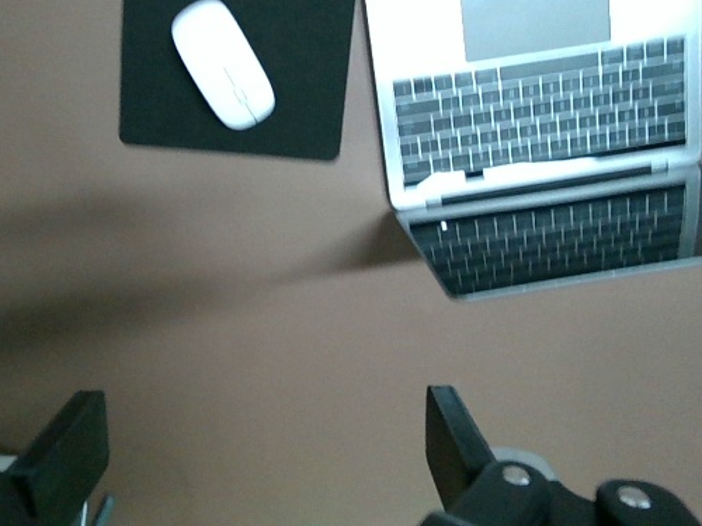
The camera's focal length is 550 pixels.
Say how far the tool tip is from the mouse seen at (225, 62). 0.362 m
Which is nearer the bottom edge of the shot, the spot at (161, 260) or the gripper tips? the gripper tips
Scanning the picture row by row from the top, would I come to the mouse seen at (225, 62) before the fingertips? yes
